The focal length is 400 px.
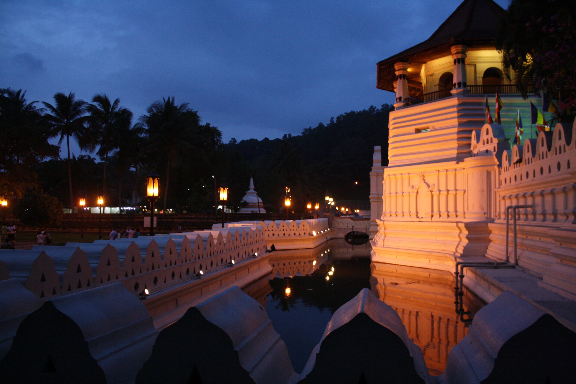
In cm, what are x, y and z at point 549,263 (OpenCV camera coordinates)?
(548, 149, 845)

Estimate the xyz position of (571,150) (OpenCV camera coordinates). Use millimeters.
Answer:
(5152, -751, 7327)

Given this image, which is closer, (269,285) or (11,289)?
(11,289)

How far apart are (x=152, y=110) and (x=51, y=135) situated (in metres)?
10.1

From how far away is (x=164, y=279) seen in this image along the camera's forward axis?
7.60m

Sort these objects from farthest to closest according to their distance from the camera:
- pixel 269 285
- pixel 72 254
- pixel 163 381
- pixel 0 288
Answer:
1. pixel 269 285
2. pixel 72 254
3. pixel 0 288
4. pixel 163 381

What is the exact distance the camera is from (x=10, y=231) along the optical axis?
18.3 metres

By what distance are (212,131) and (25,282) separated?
5058 centimetres

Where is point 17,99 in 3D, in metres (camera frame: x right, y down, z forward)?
(-25.66, -8.78, 38.39)

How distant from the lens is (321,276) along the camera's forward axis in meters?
13.9

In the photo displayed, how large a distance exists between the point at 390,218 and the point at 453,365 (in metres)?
17.8

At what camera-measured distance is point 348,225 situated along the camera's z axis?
3800 cm

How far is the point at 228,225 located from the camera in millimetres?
19655

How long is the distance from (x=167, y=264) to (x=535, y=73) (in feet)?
41.0

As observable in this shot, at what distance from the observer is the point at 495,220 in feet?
45.0

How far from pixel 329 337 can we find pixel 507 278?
26.9 feet

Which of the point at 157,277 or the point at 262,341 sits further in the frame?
the point at 157,277

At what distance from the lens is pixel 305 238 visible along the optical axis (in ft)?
76.9

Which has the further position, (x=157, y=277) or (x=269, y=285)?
(x=269, y=285)

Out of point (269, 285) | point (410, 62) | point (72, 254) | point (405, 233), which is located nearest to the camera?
point (72, 254)

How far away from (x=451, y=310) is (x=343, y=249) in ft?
58.0

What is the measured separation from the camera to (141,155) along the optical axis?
4401 centimetres

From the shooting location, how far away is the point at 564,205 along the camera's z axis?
26.0 ft
